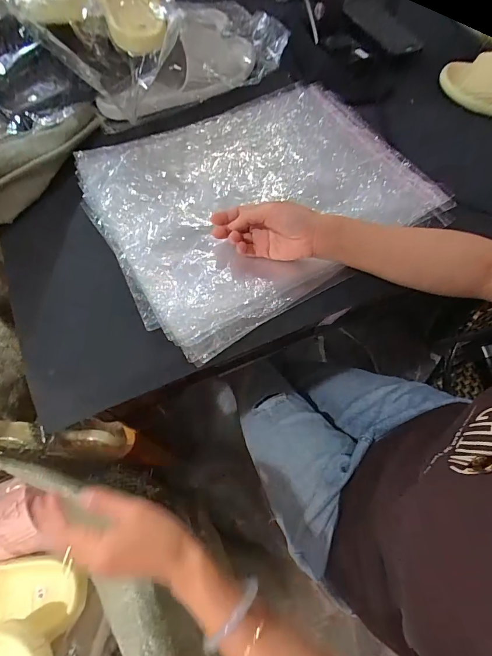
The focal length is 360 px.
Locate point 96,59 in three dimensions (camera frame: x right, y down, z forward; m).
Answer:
(-0.210, -0.378, 0.507)

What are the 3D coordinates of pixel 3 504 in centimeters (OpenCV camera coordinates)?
(-33.1, 24.2, 49.4)

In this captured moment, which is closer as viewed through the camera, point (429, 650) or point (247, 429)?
point (429, 650)

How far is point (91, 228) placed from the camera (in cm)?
47.5

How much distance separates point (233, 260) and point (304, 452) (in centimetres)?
32.2

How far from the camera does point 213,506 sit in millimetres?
1101

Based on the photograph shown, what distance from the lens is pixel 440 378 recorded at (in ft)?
3.128

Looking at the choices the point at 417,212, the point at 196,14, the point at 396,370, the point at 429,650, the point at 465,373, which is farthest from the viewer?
the point at 396,370

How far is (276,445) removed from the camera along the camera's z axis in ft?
1.989

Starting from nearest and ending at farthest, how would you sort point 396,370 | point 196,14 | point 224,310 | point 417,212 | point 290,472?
point 224,310 < point 417,212 < point 290,472 < point 196,14 < point 396,370

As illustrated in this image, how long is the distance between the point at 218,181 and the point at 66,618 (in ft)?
1.891

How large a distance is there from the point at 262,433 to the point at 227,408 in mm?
516

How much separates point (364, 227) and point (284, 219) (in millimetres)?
97

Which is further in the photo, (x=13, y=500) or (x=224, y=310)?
(x=13, y=500)

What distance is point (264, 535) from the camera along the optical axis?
108.4cm

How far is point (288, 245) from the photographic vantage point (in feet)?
1.402

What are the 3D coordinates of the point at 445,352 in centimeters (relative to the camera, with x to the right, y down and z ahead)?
(65.6, 8.0, 119.0)

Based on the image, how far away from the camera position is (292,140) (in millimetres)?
538

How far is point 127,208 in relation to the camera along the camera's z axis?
1.549 feet

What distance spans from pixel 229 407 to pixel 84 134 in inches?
32.65

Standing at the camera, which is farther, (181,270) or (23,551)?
(23,551)

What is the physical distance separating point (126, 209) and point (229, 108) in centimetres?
25.7

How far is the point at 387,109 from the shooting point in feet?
2.060
